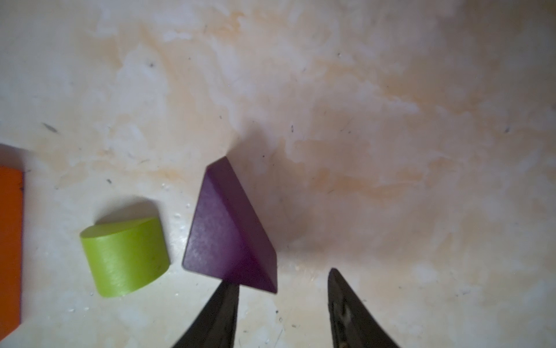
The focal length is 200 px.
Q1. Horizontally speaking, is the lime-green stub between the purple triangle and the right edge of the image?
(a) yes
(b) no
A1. b

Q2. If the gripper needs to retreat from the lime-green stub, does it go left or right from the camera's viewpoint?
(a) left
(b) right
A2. b

